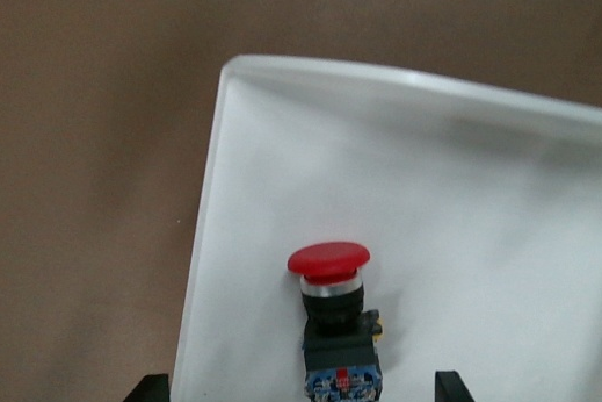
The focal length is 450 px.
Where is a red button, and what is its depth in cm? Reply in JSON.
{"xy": [325, 263], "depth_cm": 26.8}
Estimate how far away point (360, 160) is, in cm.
28.8
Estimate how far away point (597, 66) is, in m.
0.355
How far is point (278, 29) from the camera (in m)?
0.354
